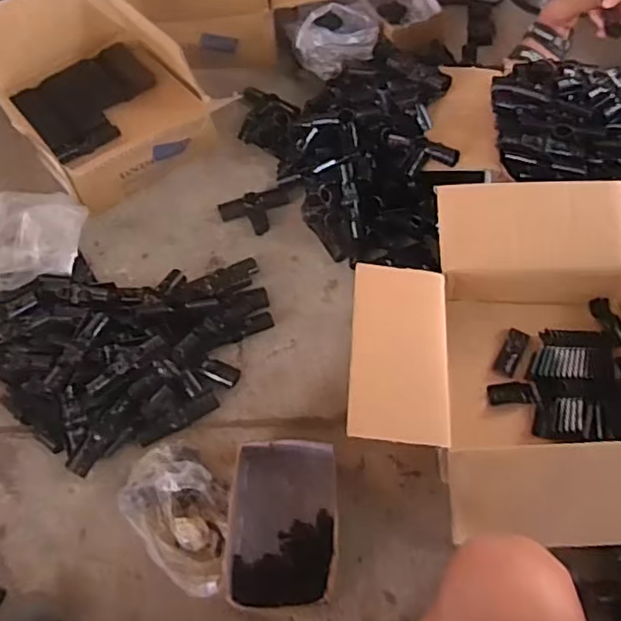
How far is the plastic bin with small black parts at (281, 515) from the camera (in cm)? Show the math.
Opposite edges: (280, 440), (280, 609)
Physical span ≈ 22.8 cm
Span in pixels = 609 - 440 = 169 px
Focal length ≈ 610 px
Depth = focal length * physical span / span in pixels = 610 * 22.8 / 169 = 82.3 cm
